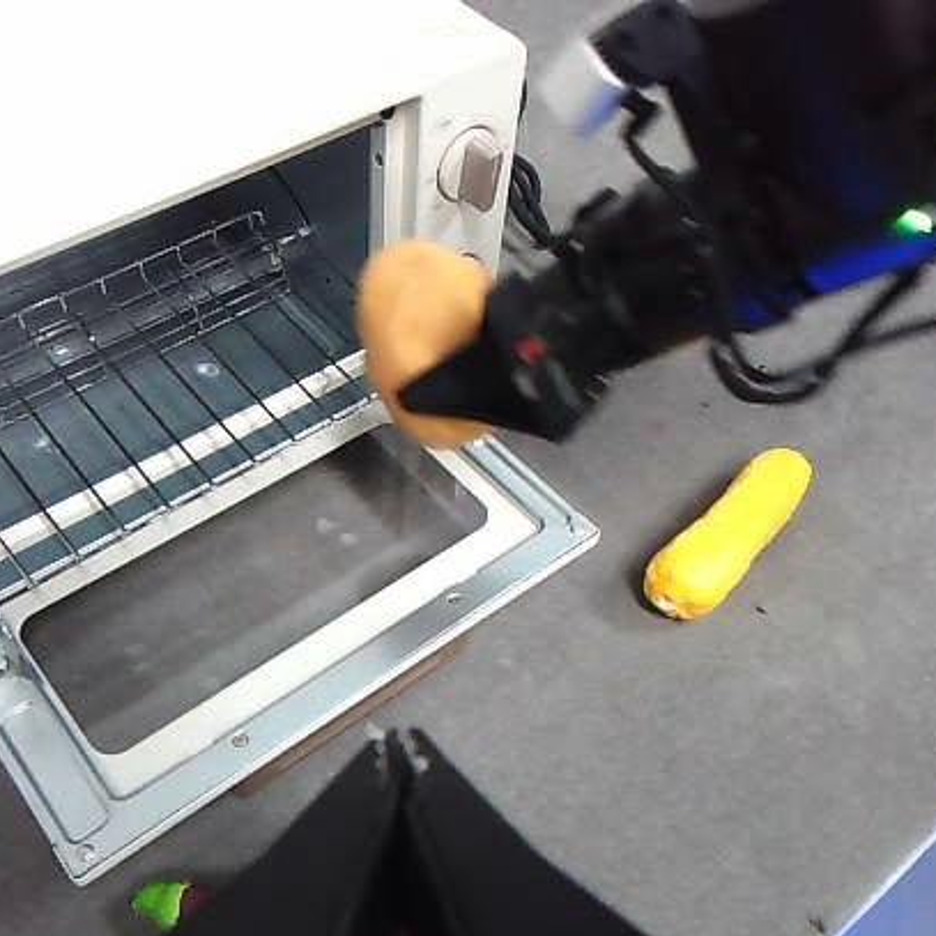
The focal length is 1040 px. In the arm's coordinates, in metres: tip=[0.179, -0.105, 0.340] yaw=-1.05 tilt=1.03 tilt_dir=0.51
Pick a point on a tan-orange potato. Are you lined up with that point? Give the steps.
Tan-orange potato: at (422, 339)
Spot straight below the gripper: below the image
Gap right in the image ≈ 0.011 m
Gap up in the image ≈ 0.266 m
Image right, in the arm's axes = (cos(yaw), sin(yaw)) = (cos(-1.05), sin(-1.05)) = (0.498, -0.867)
Image up, in the arm's axes = (-sin(yaw), cos(yaw)) = (0.867, 0.498)
Move = gap right · image right + gap up · image up = 0.011 · (0.498, -0.867) + 0.266 · (0.867, 0.498) = (0.236, 0.123) m
Goal = tip + move = (0.179, -0.105) + (0.236, 0.123) = (0.415, 0.018) m
Length of the move = √(0.236² + 0.123²) = 0.266 m
Lined up (within 0.02 m)? 0.266 ≥ 0.02, so no
